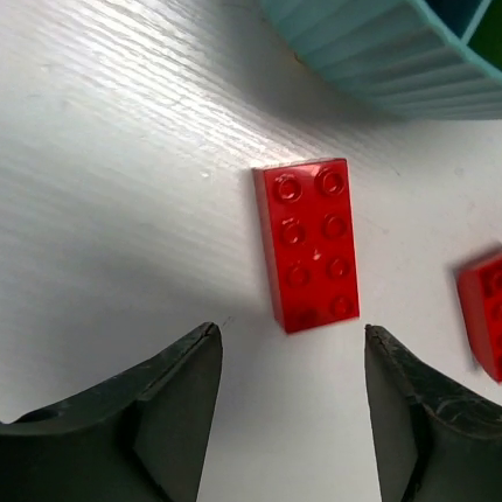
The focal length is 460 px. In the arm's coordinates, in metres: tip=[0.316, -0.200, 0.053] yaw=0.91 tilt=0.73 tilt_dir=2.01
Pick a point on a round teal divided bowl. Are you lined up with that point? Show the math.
Round teal divided bowl: at (388, 51)
Spot straight below the gripper: (256, 300)
Offset right in the image ≈ 0.014 m
Offset up in the image ≈ 0.079 m
Image right, in the arm's axes = (cos(yaw), sin(yaw)) = (cos(0.91), sin(0.91)) = (0.614, 0.790)
Image up, in the arm's axes = (-sin(yaw), cos(yaw)) = (-0.790, 0.614)
Move = offset right × image right + offset up × image up = 0.014 × (0.614, 0.790) + 0.079 × (-0.790, 0.614) = (-0.054, 0.060) m
New position = tip + move = (0.316, -0.200) + (-0.054, 0.060) = (0.262, -0.140) m
Distance to move = √((-0.054)² + 0.060²) = 0.081 m
Lined up (within 0.02 m)? 0.081 ≥ 0.02, so no
